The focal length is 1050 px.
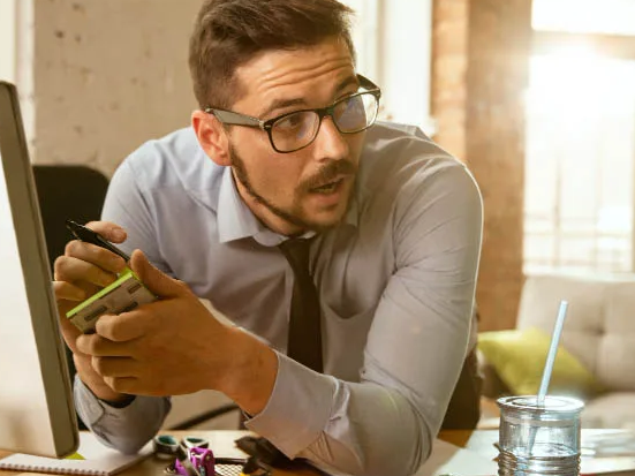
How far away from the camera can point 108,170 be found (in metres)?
3.05

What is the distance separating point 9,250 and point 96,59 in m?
2.22

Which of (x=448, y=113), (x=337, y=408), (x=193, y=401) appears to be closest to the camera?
(x=337, y=408)

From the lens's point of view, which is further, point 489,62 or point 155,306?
point 489,62

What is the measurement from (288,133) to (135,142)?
1.71m

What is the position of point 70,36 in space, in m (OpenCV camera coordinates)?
(-0.67, -0.55, 2.84)

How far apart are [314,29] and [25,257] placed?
82cm

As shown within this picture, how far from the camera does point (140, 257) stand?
1.04m

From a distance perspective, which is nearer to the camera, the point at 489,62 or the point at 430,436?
the point at 430,436

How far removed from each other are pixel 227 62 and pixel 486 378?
2609mm

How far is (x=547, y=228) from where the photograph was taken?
21.5 ft

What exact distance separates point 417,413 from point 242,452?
280mm

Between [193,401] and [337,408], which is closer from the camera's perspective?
[337,408]

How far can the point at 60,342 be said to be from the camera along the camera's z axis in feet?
2.85

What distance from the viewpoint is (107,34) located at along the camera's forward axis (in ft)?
9.87

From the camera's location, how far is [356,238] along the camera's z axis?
5.40 feet

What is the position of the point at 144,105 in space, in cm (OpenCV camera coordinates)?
(-53, -41, 323)

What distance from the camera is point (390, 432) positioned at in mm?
1273

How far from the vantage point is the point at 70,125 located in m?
2.88

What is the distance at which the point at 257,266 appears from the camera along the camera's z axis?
1.79 metres

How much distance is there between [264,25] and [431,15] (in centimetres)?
441

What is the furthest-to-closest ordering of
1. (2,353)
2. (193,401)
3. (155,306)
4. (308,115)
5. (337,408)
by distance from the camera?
(193,401) → (308,115) → (337,408) → (155,306) → (2,353)

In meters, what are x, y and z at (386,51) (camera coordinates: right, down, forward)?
(0.39, -1.04, 5.90)
